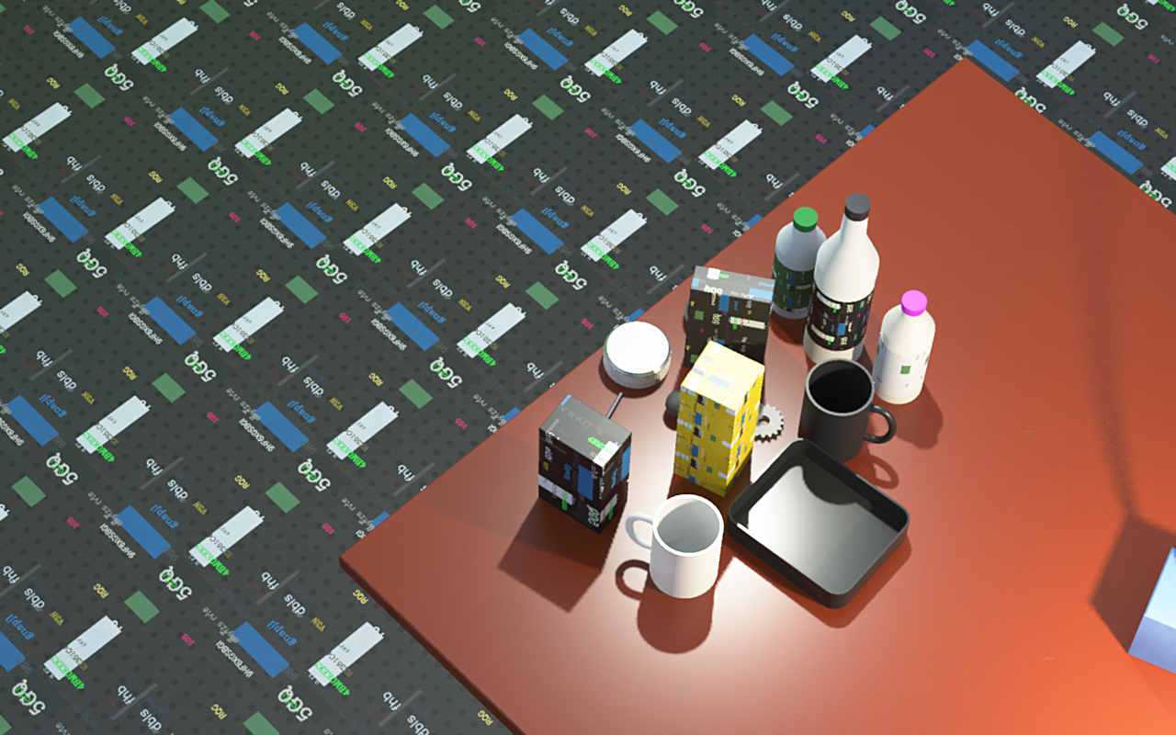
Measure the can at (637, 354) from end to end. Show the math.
Real size ≈ 8.8 cm
Endpoints: (637, 322), (637, 388)
Size in the image = 388 − 322 = 66 px
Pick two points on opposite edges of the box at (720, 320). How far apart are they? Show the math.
Real size ≈ 10.1 cm
Endpoints: (687, 316), (768, 327)
Size in the image = √((768 − 687)² + (327 − 316)²) = 82 px
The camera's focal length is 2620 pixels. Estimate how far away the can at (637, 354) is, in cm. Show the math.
Depth = focal length × real size ÷ size in the image = 2620 × 8.8 ÷ 66 = 349.3 cm
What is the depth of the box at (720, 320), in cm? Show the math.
Depth = focal length × real size ÷ size in the image = 2620 × 10.1 ÷ 82 = 322.7 cm
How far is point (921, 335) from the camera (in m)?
3.20
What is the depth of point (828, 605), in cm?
314.9
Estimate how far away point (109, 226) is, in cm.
434.7
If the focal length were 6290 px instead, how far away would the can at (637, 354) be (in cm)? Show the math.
Depth = focal length × real size ÷ size in the image = 6290 × 8.8 ÷ 66 = 838.7 cm
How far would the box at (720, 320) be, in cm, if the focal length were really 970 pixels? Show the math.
Depth = focal length × real size ÷ size in the image = 970 × 10.1 ÷ 82 = 119.5 cm
